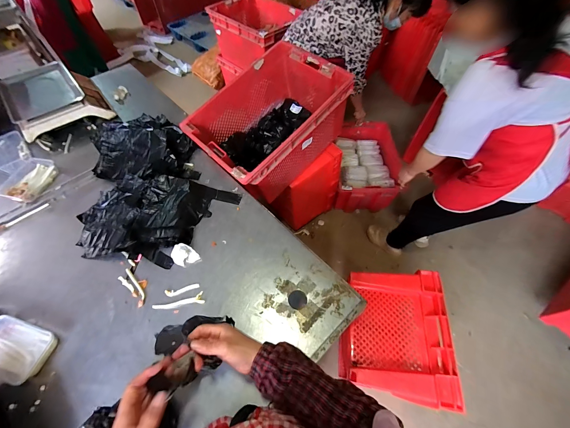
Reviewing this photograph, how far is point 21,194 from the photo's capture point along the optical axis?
789mm

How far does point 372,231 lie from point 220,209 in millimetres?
1037

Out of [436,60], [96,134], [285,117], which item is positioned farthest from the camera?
[436,60]

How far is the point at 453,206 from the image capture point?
1.001m

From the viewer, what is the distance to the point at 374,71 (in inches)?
89.67

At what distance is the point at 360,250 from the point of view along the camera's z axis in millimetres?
1512

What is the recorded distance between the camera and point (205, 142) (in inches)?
37.94

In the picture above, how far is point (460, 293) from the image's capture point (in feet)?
4.392

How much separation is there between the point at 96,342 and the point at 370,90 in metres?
2.638

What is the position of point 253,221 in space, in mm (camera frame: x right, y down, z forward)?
(-100, 25, 791)

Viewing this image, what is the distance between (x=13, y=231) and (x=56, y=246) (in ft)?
0.600

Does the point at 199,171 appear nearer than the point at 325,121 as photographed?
Yes

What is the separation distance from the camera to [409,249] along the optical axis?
4.933 ft

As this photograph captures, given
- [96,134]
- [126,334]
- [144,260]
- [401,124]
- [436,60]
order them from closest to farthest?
[126,334]
[144,260]
[96,134]
[436,60]
[401,124]

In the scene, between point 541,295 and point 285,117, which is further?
point 541,295

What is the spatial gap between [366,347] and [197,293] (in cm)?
58.5

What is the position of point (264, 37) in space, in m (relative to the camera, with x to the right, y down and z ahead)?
(-0.118, -0.994, 1.403)

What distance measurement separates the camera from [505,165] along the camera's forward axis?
2.673 feet

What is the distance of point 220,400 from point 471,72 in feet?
3.579

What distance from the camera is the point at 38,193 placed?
0.810 m

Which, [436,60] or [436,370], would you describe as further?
[436,60]

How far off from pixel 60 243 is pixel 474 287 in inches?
70.57

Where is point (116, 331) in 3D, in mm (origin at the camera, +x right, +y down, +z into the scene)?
(-431, 300, 636)
